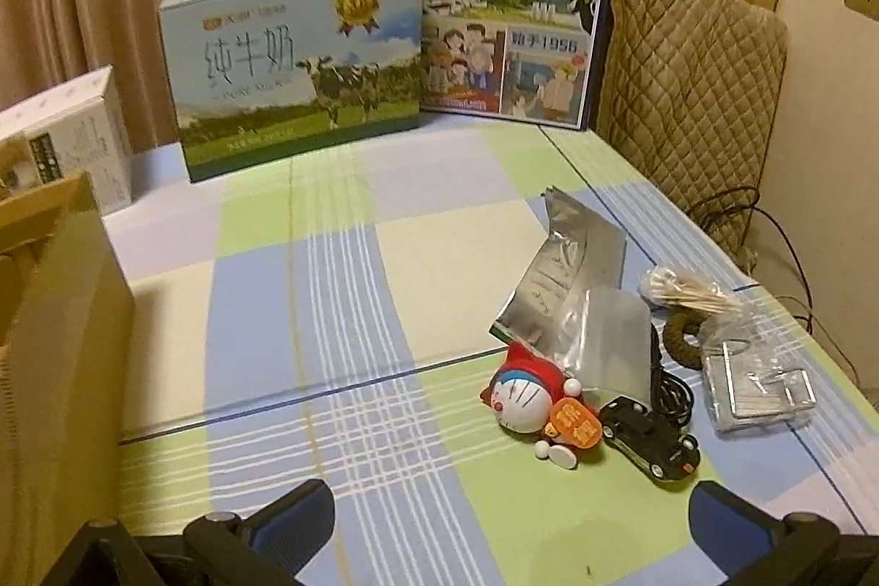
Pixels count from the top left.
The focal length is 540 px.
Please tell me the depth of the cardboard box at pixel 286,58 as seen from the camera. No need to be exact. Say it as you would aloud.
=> eighteen inches
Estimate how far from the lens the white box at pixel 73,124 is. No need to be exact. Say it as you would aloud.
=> fourteen inches
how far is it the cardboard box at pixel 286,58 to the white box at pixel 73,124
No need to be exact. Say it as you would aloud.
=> nine inches
